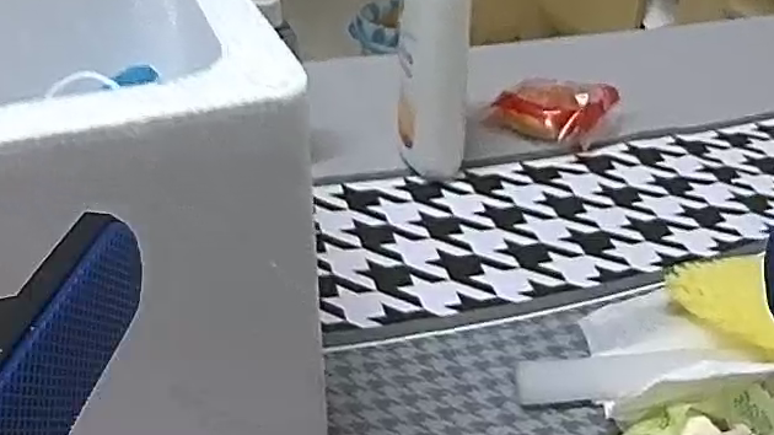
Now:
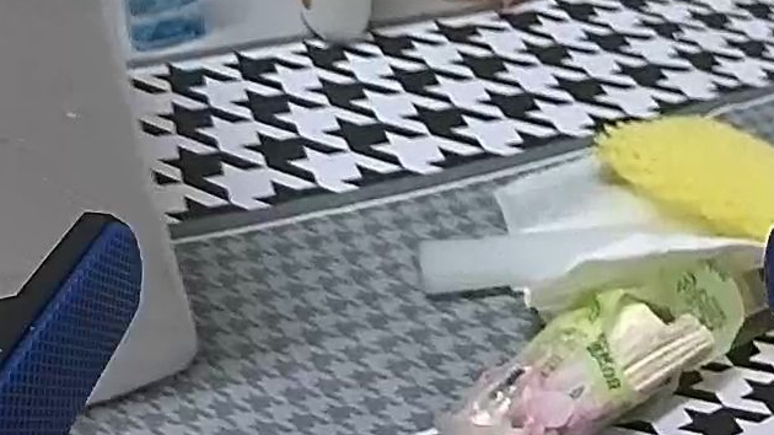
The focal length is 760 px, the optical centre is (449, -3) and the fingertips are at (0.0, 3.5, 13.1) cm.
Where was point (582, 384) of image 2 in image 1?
out of view
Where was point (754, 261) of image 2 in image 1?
out of view
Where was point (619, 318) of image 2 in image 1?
[686, 427]
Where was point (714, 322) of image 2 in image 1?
[762, 431]
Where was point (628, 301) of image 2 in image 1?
[693, 414]
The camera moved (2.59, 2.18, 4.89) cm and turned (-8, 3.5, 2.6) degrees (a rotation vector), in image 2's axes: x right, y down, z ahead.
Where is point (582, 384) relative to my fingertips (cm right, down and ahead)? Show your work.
Same point in image 1: out of view, so can't triangulate
Depth: about 17.6 cm
Right of the camera: about 3.4 cm
Down from the camera: about 10.0 cm
Offset = (right, down, depth) - fingertips = (3.4, 10.0, 17.6) - (0.0, 3.5, 13.1) = (3.4, 6.5, 4.5) cm
Is that point where the fingertips would close? no
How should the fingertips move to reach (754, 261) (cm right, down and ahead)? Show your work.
Same point in image 1: out of view, so can't triangulate
Depth: about 20.2 cm
Right of the camera: about 9.0 cm
Down from the camera: about 7.8 cm
Offset = (right, down, depth) - fingertips = (9.0, 7.8, 20.2) - (0.0, 3.5, 13.1) = (9.0, 4.3, 7.1) cm
Is that point where the fingertips would close? no
